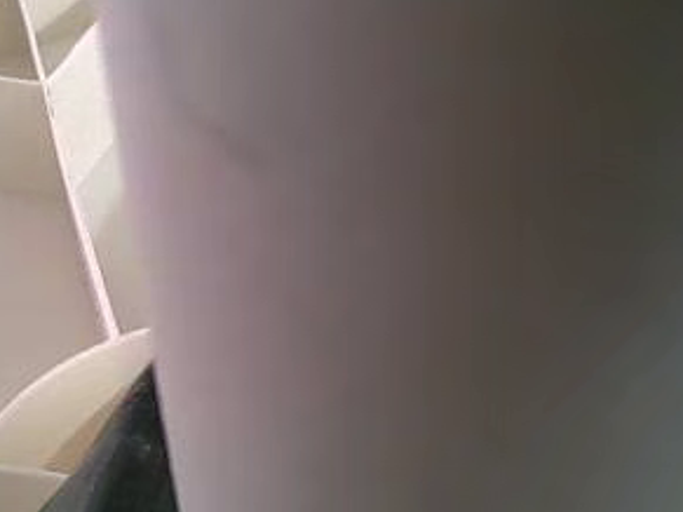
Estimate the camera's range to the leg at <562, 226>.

~4.5 centimetres

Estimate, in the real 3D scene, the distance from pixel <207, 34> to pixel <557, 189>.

~2.1 centimetres

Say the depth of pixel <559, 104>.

~4.3 centimetres

